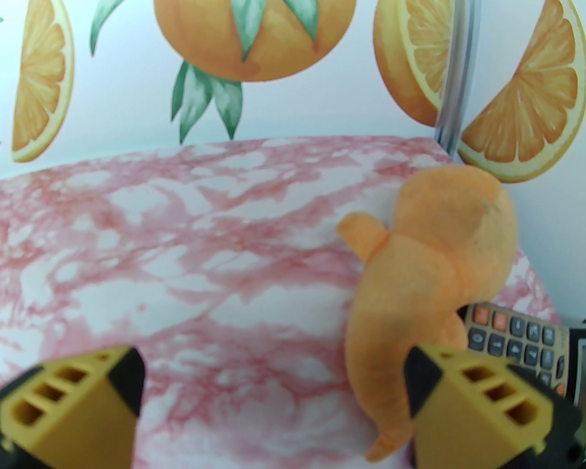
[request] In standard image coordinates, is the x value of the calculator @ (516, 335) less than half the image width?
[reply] No
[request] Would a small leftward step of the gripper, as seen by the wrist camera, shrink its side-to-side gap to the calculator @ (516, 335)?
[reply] No
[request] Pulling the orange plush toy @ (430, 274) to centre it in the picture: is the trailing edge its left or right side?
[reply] Right
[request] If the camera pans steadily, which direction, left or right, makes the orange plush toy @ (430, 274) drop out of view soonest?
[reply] Left
